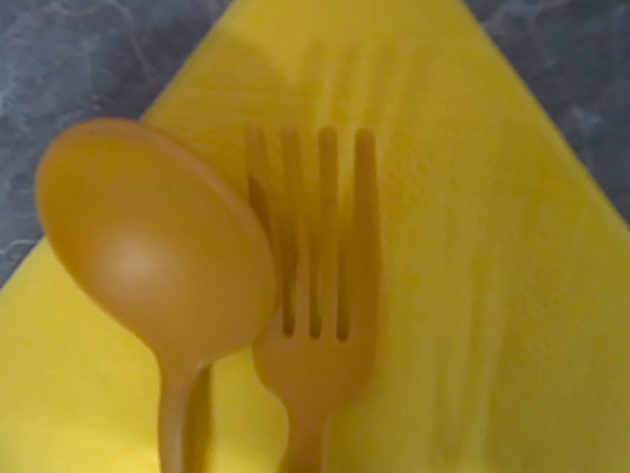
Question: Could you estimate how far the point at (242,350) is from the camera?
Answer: 3.5 in

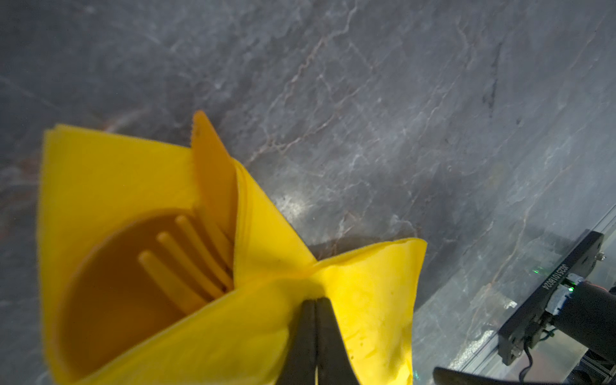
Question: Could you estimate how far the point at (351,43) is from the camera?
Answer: 3.1 in

